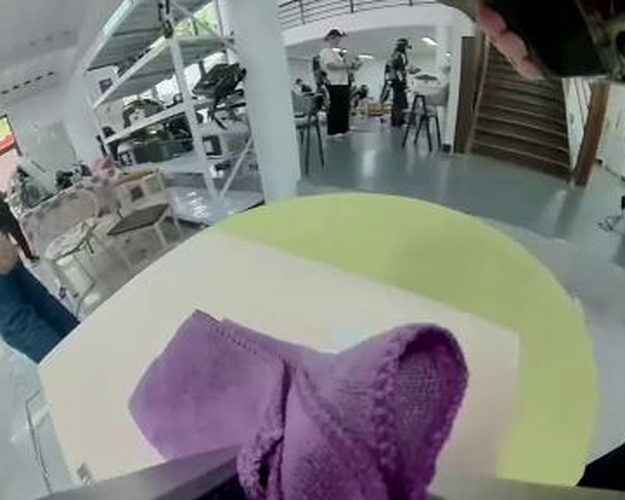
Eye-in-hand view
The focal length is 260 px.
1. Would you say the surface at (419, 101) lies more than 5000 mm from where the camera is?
No.
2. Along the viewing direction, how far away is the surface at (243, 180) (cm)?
Estimated at 266.0 cm.
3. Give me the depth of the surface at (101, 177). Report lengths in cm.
Depth: 174.5 cm.
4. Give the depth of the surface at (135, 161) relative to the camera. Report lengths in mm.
It's roughly 2555 mm from the lens.
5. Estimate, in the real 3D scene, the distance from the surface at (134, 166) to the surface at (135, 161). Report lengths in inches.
Around 2.5 in, point to point.
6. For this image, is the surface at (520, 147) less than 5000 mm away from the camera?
Yes.
